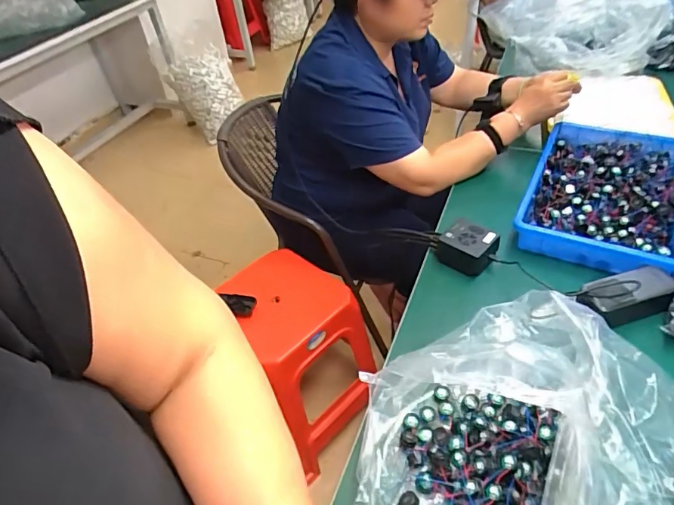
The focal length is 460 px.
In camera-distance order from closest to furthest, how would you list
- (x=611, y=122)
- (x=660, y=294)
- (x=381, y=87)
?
1. (x=660, y=294)
2. (x=381, y=87)
3. (x=611, y=122)

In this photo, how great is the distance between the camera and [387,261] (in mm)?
1159

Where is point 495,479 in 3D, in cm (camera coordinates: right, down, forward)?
(16.7, 24.1, 49.3)

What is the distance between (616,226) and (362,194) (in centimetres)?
53.9

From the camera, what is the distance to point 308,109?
0.99 metres

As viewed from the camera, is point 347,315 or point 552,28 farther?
point 552,28

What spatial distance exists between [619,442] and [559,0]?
1372 millimetres

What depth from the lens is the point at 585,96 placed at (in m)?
1.19

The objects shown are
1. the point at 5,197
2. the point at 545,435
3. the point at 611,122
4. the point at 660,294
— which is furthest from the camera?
the point at 611,122

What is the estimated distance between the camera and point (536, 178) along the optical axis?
35.13 inches

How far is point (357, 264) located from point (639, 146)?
0.68m

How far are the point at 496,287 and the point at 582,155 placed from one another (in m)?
0.40

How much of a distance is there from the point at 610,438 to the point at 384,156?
635 mm

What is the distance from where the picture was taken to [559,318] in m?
0.68

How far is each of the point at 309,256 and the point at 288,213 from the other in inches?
6.20

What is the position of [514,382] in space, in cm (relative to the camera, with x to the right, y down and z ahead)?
(16.7, 12.2, 43.9)

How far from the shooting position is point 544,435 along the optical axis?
0.53 metres

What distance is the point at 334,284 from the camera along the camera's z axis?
1.14 m

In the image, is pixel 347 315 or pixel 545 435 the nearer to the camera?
pixel 545 435

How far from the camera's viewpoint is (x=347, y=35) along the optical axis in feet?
3.22

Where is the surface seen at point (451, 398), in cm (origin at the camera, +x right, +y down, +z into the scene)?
(14.8, 18.9, 60.3)

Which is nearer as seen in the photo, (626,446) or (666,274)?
(626,446)

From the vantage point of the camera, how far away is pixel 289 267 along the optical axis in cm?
121.3
